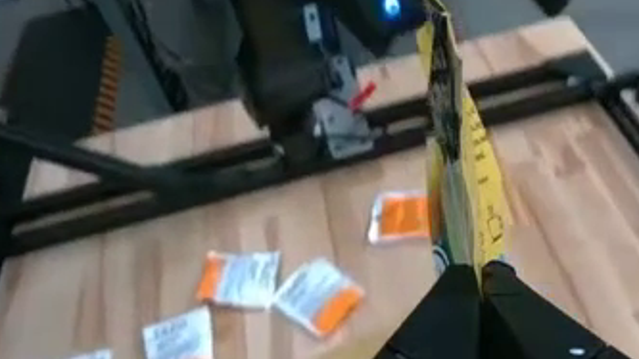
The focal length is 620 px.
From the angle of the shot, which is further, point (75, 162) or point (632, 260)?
point (75, 162)

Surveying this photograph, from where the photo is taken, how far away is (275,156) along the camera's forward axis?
0.77m

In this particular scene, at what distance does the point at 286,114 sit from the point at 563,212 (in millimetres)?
310

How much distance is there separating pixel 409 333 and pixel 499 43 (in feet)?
2.72

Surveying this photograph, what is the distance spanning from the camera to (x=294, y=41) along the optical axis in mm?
629

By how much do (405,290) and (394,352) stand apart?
21.50 inches

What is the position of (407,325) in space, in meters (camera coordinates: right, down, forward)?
(0.012, 0.019, 0.080)

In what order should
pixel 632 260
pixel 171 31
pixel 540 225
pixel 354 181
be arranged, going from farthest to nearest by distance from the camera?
pixel 171 31 → pixel 354 181 → pixel 540 225 → pixel 632 260

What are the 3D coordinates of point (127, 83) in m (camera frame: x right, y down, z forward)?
(-0.699, -0.357, 2.493)

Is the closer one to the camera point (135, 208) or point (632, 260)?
point (632, 260)

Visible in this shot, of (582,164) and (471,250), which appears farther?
(582,164)

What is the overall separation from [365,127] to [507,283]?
0.66 meters

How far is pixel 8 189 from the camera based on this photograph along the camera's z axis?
2.786 ft

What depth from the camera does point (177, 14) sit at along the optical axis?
2.75 metres

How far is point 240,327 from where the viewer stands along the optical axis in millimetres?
628

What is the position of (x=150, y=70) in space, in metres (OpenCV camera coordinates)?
(-0.459, -0.305, 1.854)

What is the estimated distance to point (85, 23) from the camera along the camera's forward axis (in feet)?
9.52

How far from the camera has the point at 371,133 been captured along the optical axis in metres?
0.75

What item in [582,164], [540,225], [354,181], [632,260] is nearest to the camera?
[632,260]

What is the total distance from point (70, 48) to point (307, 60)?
2.38 metres

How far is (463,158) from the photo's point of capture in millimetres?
115

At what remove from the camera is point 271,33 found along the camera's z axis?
24.16 inches

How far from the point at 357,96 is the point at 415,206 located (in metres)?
0.18
